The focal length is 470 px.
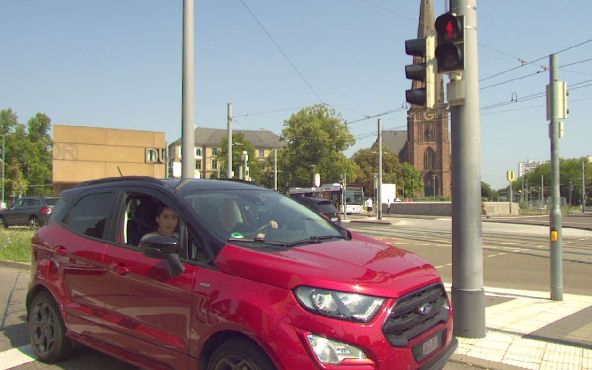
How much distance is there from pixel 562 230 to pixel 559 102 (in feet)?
5.86

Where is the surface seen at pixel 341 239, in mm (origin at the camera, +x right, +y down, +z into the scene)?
(379, 438, 3869)

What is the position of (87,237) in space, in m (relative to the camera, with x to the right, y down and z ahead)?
(-1.75, 0.43, 4.00)

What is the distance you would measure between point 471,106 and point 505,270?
244 inches

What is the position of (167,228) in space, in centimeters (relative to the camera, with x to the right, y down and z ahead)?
(-138, 46, 511)

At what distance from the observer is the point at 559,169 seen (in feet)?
21.6

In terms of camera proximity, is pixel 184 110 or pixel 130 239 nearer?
pixel 130 239

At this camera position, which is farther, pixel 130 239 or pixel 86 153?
pixel 86 153

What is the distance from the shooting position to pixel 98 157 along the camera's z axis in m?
41.4

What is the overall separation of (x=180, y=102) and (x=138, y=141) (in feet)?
115

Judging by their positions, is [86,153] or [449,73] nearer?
[449,73]

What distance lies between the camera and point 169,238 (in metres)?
4.72

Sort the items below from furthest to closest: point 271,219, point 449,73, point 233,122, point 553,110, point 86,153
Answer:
point 86,153
point 233,122
point 553,110
point 449,73
point 271,219

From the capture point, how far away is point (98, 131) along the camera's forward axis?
1631 inches

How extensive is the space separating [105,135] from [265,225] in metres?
41.0

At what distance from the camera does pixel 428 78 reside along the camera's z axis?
4.91 metres

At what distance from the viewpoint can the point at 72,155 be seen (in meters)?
40.5

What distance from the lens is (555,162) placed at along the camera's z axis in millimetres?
6625

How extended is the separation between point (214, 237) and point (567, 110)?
5.41 m

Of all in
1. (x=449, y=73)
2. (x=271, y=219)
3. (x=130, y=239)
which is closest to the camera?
(x=130, y=239)

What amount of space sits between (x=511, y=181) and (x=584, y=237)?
102ft

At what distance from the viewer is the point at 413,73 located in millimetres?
5101

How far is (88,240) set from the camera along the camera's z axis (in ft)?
13.2
